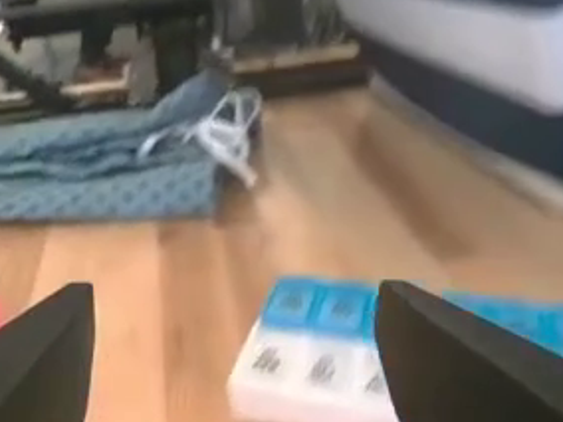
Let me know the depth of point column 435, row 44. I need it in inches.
19.8 inches

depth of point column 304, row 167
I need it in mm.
575 millimetres

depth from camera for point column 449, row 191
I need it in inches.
20.5 inches

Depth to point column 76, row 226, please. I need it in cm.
50.0 centimetres

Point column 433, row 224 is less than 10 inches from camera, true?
No

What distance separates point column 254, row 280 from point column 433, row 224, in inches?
5.4 inches

